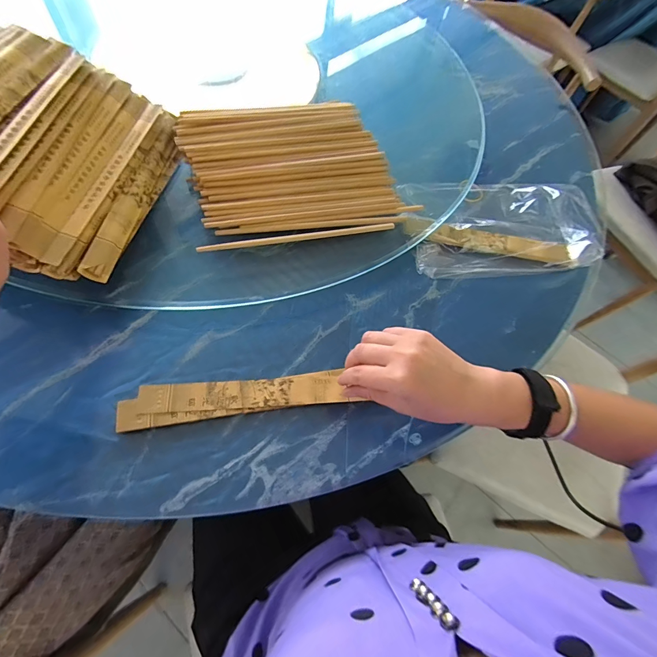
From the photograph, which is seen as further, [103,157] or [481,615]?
[103,157]

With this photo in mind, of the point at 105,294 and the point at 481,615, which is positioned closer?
the point at 481,615

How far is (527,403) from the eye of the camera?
0.308m

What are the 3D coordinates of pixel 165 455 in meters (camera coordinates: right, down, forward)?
(-0.164, 0.129, 0.354)

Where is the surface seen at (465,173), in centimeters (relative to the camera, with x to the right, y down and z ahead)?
(22.6, -25.6, 57.8)

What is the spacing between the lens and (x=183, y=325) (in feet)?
1.373

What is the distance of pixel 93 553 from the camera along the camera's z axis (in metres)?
0.505

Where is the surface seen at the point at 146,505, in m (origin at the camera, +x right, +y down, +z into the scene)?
(-0.173, 0.168, 0.333)

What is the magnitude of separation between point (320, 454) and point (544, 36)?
1481 millimetres

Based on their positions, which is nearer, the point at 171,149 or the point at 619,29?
the point at 171,149

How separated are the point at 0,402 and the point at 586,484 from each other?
97.0cm

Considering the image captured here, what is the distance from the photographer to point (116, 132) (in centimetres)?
42.6

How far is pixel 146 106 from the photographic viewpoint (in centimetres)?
45.8

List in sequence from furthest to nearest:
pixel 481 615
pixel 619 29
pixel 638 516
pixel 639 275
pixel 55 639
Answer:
pixel 619 29 > pixel 639 275 > pixel 55 639 > pixel 638 516 > pixel 481 615

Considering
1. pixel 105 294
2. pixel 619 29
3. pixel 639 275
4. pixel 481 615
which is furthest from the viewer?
pixel 619 29

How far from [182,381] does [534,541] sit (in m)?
1.088

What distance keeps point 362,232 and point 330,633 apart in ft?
1.388

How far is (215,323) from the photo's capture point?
426 millimetres

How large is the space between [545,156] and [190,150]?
604 mm

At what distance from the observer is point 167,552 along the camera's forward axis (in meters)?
0.925

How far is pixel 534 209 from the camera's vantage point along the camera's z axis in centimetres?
54.3

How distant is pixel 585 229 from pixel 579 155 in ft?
0.756

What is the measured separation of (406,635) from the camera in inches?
8.50
